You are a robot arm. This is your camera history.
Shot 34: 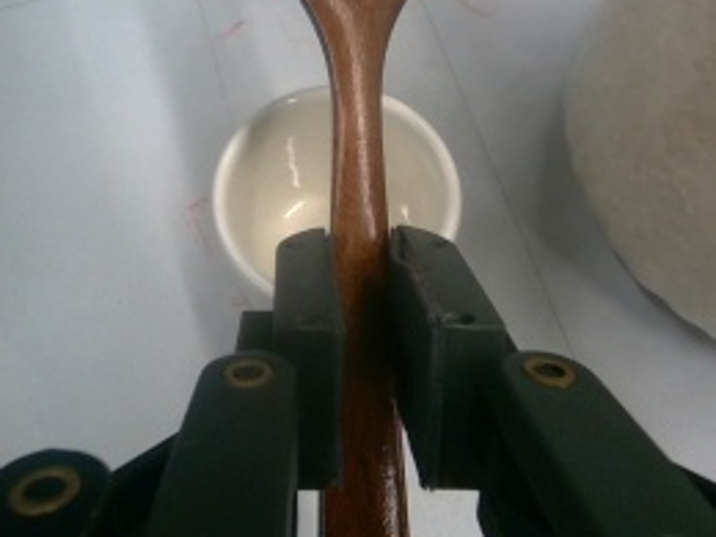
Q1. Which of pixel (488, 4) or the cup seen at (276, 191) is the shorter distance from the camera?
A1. cup seen at (276, 191)

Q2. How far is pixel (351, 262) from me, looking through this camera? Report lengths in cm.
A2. 9.5

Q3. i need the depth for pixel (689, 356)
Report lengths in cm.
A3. 21.7

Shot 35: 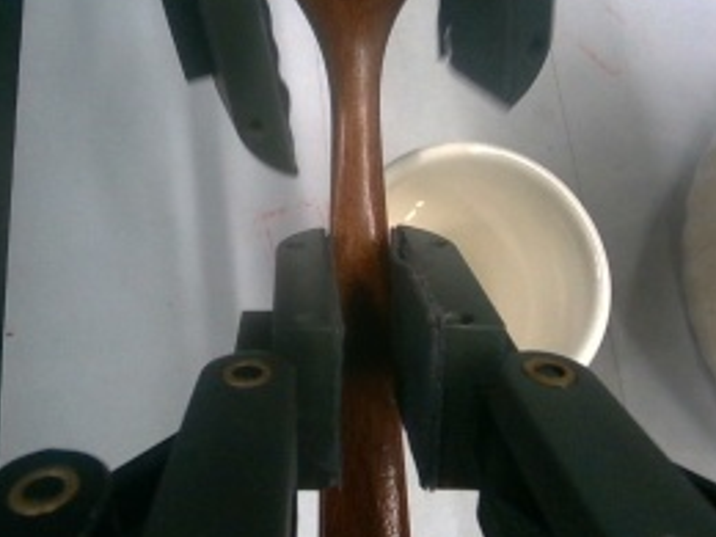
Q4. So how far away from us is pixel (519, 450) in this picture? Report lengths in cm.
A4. 6.5

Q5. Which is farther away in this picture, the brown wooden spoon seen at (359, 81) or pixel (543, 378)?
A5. brown wooden spoon seen at (359, 81)

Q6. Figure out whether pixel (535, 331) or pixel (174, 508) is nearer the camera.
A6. pixel (174, 508)

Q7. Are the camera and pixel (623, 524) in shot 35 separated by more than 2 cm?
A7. yes

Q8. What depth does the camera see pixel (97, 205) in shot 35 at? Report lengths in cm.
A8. 19.4

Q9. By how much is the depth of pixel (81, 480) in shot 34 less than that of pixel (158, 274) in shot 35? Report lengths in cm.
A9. 13.6

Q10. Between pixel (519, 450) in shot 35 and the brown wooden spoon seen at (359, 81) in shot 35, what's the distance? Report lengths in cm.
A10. 5.8

